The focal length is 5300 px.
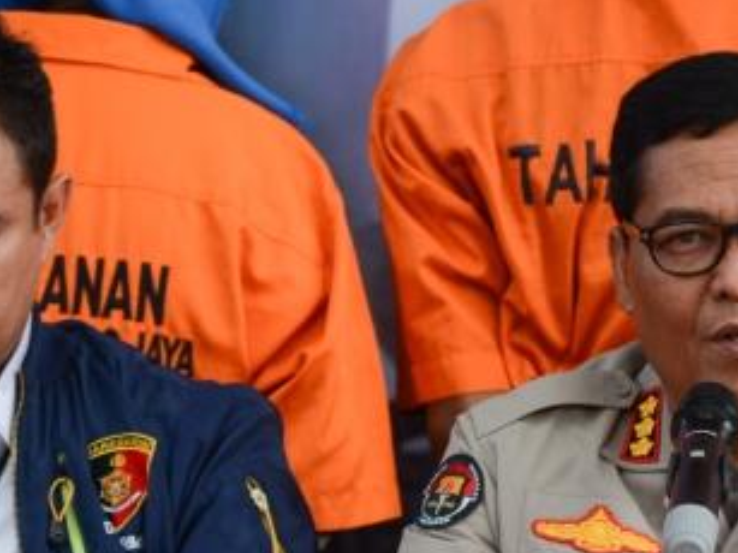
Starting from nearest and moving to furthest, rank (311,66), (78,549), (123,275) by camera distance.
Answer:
(78,549)
(123,275)
(311,66)

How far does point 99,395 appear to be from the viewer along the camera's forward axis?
19.5 feet

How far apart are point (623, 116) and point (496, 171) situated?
32.0 inches

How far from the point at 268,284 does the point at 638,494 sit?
1074mm

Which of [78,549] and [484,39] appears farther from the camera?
[484,39]

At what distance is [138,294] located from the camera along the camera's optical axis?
675 centimetres

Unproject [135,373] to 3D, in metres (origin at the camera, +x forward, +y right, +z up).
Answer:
(6.04, -0.27, -0.11)

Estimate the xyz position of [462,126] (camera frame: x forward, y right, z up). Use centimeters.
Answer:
(688, 12, 20)

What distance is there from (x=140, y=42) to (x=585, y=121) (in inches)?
24.7

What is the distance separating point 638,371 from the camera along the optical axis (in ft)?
20.1

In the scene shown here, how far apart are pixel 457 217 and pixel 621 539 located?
123 cm

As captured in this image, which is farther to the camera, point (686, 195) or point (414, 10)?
point (414, 10)

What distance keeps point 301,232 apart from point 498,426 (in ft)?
3.31

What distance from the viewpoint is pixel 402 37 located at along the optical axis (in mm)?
7978

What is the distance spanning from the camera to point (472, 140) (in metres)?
6.85

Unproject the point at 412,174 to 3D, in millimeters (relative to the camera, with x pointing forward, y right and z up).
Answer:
(6944, 57, 134)

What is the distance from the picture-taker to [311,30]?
8009 mm

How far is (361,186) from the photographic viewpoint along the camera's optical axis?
790cm

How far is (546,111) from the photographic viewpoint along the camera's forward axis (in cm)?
684

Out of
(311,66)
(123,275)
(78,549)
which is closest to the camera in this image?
(78,549)

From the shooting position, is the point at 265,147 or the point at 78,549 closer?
the point at 78,549

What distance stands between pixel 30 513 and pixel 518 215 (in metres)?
1.29

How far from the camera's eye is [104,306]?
675 cm
